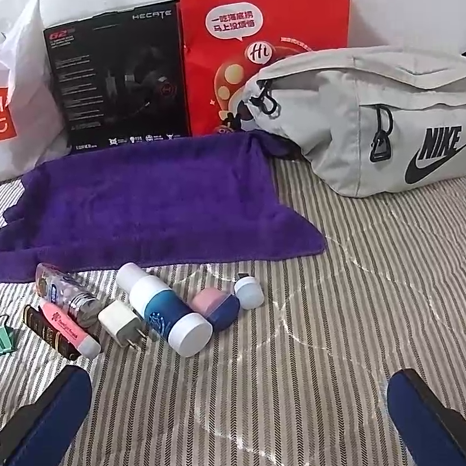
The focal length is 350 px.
What depth would a depth sensor at the camera report for the black headset box at <114, 65>?
[a] 22.2 cm [b] 6.2 cm [c] 11.8 cm [d] 42.0 cm
d
I want to know how far the grey Nike pouch at <378, 118> is from the purple towel at <187, 200>.
[a] 13.8 cm [b] 24.7 cm [c] 78.9 cm [d] 44.2 cm
b
So how far away from us is the purple towel at <187, 200> in this picture?
[a] 60.8 cm [b] 41.8 cm
b
How wide is the blue-labelled white bottle at <165, 312>, for grasping purposes?
[a] 3.4 cm [b] 5.2 cm [c] 8.1 cm [d] 12.4 cm
a
How far is the blue-labelled white bottle at <165, 312> to the black headset box at <114, 65>?
[a] 38.4 cm [b] 77.4 cm
a
